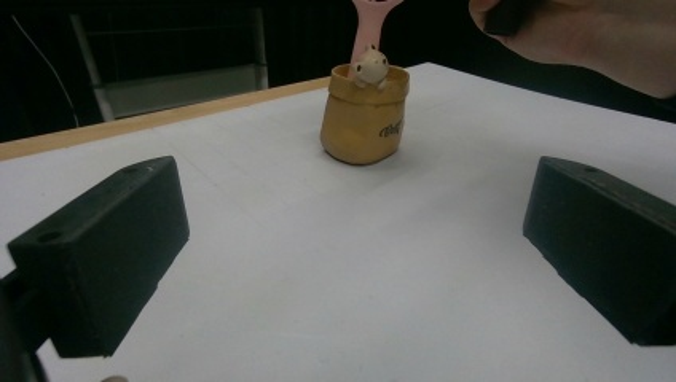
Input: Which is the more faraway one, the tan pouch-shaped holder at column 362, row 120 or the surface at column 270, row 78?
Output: The surface at column 270, row 78 is the farther one.
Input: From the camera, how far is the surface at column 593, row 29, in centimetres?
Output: It's roughly 21.2 cm from the lens.
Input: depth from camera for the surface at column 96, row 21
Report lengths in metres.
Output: Close to 1.366 m.
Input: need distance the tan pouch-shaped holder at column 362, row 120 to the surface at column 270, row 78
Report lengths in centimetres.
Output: It's about 172.5 cm.
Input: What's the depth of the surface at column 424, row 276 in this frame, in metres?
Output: I'd estimate 0.218 m.
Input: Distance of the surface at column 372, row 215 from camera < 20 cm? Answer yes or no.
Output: no
